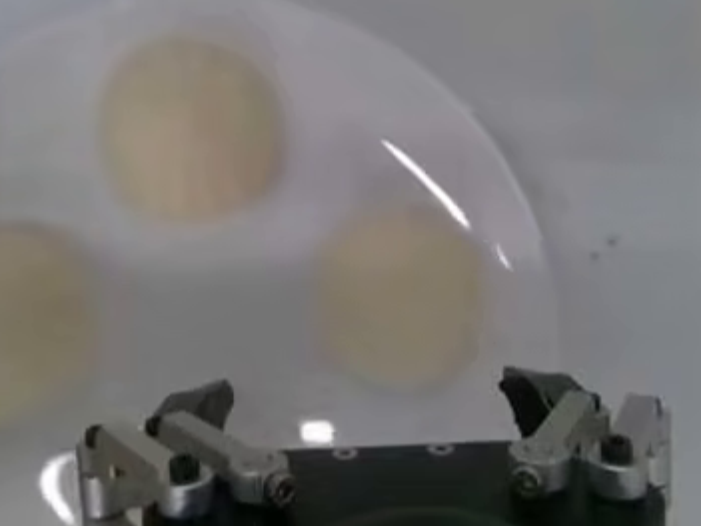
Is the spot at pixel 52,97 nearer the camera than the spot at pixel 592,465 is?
No.

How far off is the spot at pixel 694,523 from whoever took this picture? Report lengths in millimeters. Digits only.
350

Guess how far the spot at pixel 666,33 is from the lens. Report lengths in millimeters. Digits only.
375

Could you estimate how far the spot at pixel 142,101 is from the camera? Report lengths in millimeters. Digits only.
298

